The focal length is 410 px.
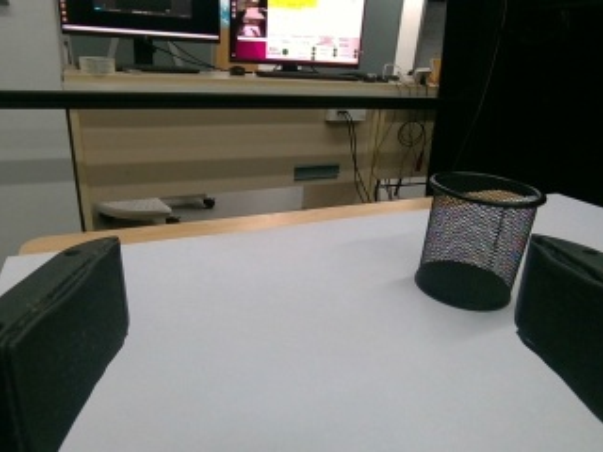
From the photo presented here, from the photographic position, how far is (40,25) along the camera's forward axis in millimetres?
1091

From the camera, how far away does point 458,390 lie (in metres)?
0.26

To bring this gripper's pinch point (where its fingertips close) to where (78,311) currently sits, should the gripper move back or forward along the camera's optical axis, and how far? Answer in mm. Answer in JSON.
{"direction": "back", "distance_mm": 43}

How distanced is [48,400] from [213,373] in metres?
0.20

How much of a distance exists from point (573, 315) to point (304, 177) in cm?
162.8

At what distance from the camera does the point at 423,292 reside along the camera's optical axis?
14.70 inches

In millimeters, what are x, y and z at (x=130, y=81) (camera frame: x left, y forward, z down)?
(534, 1238, -451)

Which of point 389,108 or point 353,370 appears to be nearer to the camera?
point 353,370

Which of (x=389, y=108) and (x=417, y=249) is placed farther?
(x=389, y=108)

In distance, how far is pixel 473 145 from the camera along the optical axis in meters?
1.53

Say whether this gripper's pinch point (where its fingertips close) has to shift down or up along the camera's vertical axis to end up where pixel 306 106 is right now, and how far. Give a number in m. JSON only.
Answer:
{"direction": "up", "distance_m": 0.364}

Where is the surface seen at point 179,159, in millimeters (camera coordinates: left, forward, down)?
(436, 1433, -239)

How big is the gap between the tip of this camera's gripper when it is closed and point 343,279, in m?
0.28

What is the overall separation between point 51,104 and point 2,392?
108.3cm

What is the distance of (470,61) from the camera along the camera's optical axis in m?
1.47

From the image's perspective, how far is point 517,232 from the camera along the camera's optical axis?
0.33 meters

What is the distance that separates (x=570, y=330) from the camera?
3.06 inches

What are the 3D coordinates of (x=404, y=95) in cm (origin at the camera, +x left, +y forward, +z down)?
(-42.2, 171.7, -54.3)

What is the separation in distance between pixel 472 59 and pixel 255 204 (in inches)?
51.28

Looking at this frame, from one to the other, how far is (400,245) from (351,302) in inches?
5.71

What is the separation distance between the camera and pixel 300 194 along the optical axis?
2527 millimetres

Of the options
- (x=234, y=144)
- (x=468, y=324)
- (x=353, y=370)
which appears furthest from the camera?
(x=234, y=144)

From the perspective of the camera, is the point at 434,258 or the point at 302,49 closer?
the point at 434,258

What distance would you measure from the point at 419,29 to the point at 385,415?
4.57 metres

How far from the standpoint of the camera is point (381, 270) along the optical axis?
40.9cm

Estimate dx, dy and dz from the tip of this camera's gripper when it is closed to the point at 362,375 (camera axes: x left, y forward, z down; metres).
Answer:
(-0.036, 0.152, 0.090)

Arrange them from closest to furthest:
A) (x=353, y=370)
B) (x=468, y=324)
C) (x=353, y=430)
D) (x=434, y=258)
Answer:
1. (x=353, y=430)
2. (x=353, y=370)
3. (x=468, y=324)
4. (x=434, y=258)
